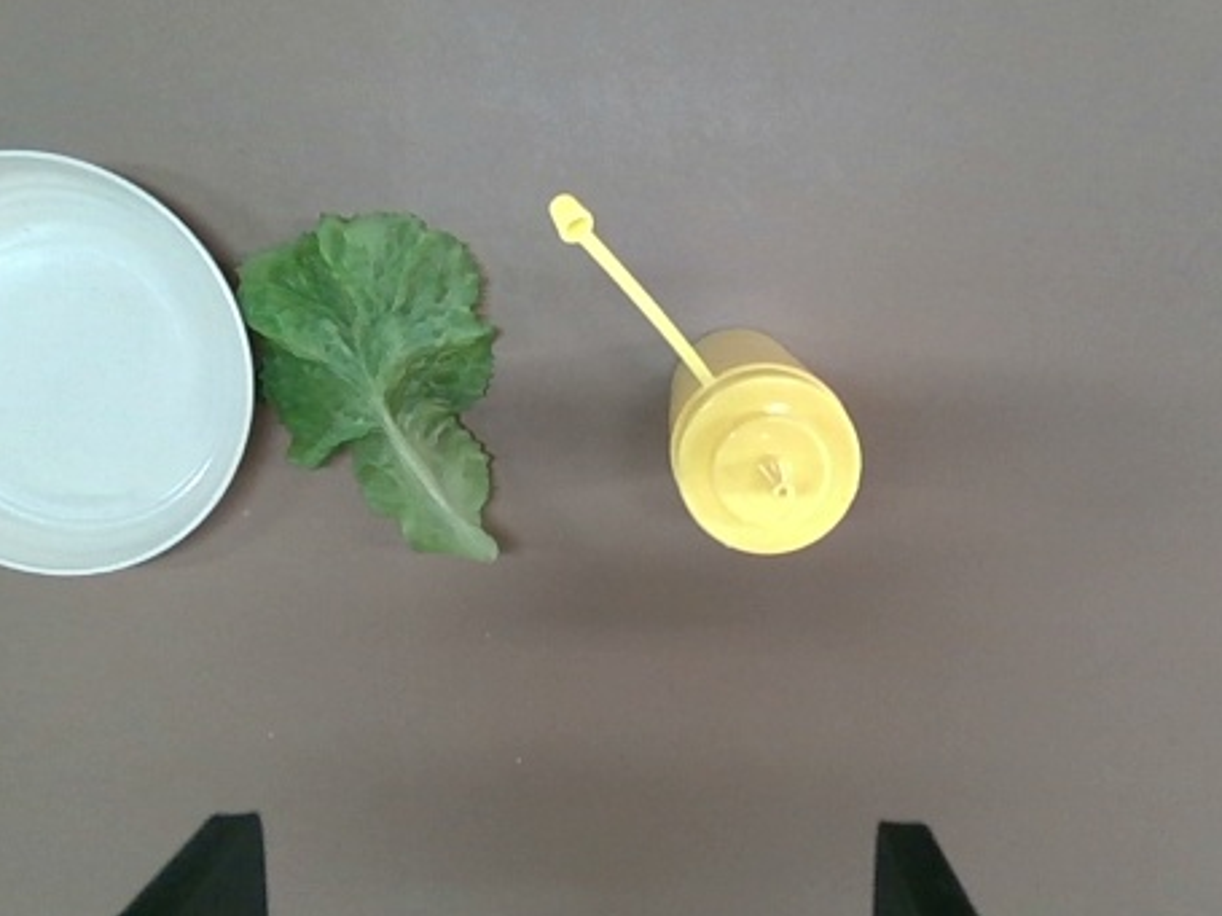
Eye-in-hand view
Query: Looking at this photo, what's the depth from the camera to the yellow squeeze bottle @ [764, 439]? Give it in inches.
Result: 13.2 in
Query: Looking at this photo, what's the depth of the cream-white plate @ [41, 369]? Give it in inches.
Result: 19.7 in
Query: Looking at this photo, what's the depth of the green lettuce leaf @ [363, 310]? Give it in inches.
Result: 19.1 in
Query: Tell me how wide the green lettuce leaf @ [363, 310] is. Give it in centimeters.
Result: 10.7 cm
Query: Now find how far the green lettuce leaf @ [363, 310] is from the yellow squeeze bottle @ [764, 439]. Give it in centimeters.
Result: 23.6 cm
